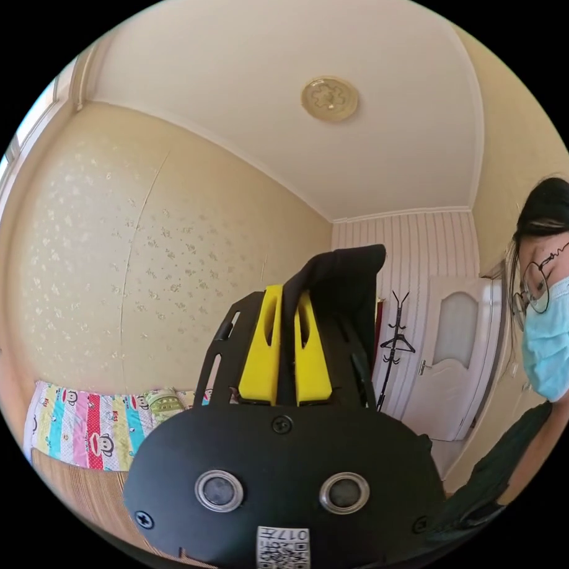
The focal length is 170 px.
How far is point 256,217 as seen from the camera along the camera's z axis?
1.81 metres

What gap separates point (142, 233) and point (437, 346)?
305.1 centimetres

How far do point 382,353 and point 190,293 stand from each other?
2.20 metres

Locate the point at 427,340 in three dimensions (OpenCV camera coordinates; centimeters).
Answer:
(167.1, 65.1, 155.8)

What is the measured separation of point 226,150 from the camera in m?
1.45

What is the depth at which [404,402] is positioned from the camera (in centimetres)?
149.8

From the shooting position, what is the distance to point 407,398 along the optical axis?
149.1 cm

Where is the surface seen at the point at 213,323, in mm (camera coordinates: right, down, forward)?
(-654, 353, 1507)

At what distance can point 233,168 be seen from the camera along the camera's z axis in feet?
5.09

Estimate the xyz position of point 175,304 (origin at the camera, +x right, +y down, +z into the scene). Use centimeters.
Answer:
(-87.3, 15.1, 123.1)

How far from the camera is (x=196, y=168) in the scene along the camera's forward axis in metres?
1.26

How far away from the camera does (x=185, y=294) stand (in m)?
1.30

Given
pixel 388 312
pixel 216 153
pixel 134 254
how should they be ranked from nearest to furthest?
pixel 134 254, pixel 216 153, pixel 388 312

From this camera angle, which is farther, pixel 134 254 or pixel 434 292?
pixel 434 292

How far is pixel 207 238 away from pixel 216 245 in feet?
0.31

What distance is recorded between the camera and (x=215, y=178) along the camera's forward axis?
4.629ft

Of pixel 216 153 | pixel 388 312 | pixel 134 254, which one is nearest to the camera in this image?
pixel 134 254

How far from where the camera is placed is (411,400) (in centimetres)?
145.3

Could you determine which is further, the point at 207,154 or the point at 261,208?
the point at 261,208

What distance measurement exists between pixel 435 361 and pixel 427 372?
0.546 feet

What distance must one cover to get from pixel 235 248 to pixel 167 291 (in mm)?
747

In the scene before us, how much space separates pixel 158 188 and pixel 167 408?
1772 millimetres

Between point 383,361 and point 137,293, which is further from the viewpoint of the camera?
point 383,361
